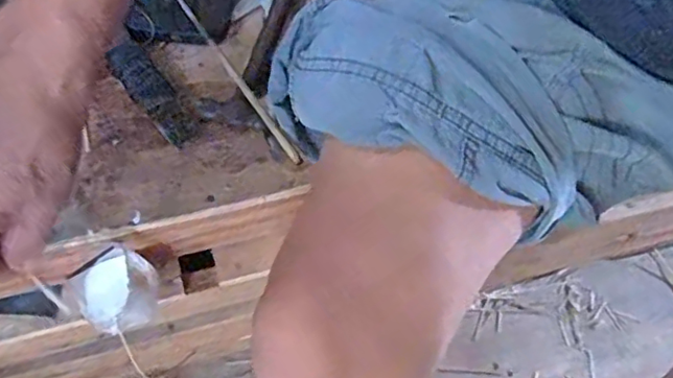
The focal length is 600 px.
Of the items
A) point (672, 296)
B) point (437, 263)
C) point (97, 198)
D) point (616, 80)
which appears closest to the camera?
point (437, 263)

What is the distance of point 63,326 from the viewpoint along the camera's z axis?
0.45 meters

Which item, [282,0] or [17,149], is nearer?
[17,149]

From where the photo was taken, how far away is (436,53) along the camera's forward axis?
327 mm

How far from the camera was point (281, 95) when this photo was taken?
0.42 meters

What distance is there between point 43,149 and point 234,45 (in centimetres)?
23.5

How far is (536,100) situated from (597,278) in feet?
1.48

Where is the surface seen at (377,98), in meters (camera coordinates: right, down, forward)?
(0.023, -0.050, 0.328)

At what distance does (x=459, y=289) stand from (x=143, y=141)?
0.815 feet

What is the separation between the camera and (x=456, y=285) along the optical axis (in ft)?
1.11

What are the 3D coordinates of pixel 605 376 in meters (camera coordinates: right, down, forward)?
(0.296, 0.206, 0.658)

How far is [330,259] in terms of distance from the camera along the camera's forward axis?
1.020 feet

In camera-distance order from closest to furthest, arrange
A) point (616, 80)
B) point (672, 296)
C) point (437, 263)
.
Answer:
1. point (437, 263)
2. point (616, 80)
3. point (672, 296)

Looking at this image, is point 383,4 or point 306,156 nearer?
point 383,4

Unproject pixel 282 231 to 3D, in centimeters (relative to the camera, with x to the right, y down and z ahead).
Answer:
(-4.2, 3.3, 46.7)

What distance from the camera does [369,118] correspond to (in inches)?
13.05

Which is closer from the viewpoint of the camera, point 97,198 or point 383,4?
point 383,4

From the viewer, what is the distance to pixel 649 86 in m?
0.36

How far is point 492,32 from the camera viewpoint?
1.150ft

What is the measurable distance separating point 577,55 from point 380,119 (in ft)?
0.43

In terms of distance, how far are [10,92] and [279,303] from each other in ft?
0.53

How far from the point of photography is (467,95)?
1.089 ft

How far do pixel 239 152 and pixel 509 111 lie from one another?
19.4 cm
